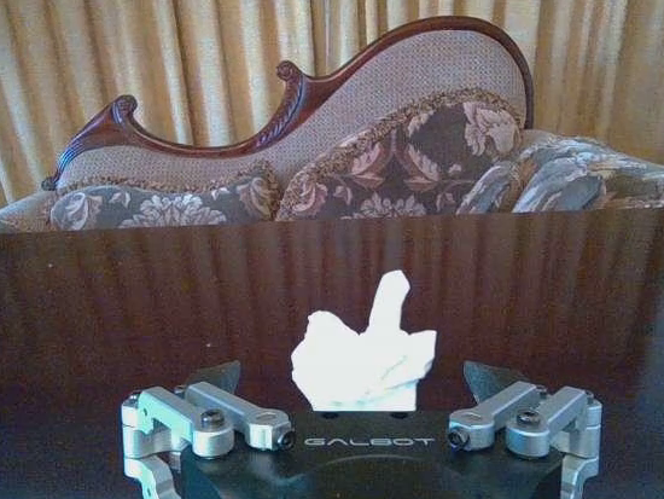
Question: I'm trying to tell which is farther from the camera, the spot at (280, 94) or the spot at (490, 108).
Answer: the spot at (280, 94)

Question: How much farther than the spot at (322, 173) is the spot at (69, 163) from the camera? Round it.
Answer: around 0.2 m

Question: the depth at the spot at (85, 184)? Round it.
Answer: around 1.4 m

